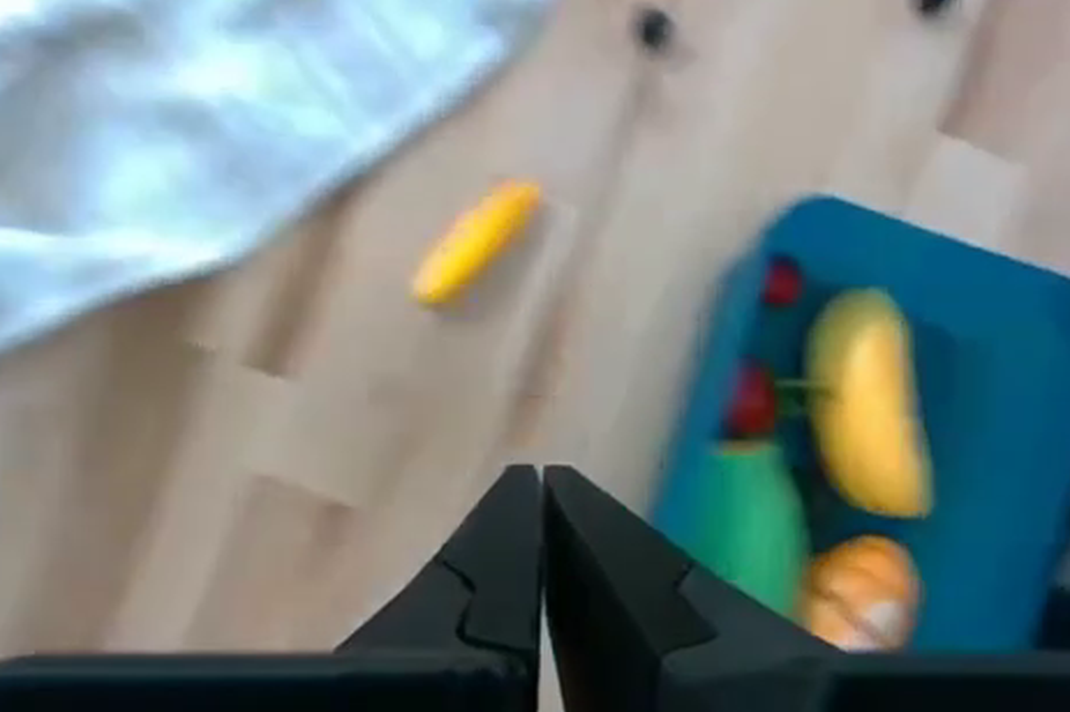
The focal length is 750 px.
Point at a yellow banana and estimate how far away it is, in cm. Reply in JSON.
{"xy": [860, 371], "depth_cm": 28.8}
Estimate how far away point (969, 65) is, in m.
0.33
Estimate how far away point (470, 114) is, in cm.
32.0
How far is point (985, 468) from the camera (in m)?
0.29
